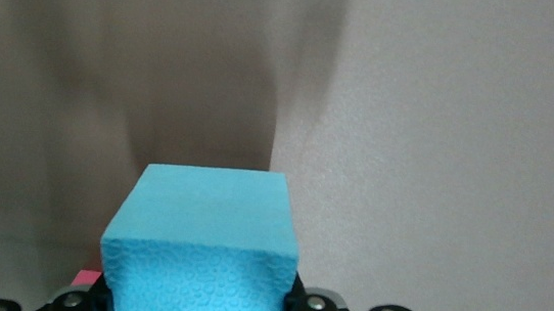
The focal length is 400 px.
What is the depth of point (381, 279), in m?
0.216
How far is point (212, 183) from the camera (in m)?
0.150
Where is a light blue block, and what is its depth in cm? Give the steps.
Position in the image: (200, 245)
Endpoints: (103, 267), (296, 267)
Size in pixels = 296 - 103 = 193 px
Physical size ≈ 5.7 cm
Depth = focal length × physical size / size in pixels = 400 × 5.7 / 193 = 11.8 cm
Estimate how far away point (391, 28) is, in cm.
16.4
